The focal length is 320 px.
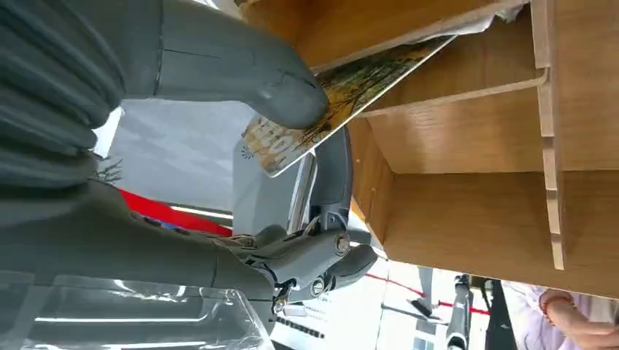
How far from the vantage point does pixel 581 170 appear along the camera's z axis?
0.174 m

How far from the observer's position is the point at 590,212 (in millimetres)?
162

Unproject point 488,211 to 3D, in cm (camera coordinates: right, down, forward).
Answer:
(10.9, 2.1, 19.2)

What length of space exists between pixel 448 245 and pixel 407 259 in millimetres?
28

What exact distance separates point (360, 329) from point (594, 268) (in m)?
5.561

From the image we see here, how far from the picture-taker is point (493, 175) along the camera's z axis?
0.659ft

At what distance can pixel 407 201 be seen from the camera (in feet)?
0.752

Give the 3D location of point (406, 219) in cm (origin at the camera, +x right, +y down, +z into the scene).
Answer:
(6.8, 3.0, 22.4)

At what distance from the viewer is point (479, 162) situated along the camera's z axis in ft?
0.659

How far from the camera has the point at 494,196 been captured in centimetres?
19.4

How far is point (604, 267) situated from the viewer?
14.8cm

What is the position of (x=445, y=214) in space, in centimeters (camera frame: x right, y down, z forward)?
(8.9, 2.4, 20.8)

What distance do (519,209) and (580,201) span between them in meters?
0.028

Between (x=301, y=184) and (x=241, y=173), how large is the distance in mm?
285

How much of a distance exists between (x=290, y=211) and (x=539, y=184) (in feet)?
3.522

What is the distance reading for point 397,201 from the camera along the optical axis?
0.234 metres

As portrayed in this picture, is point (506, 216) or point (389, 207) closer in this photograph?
point (506, 216)

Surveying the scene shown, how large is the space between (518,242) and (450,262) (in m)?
0.038

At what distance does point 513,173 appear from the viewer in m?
0.194
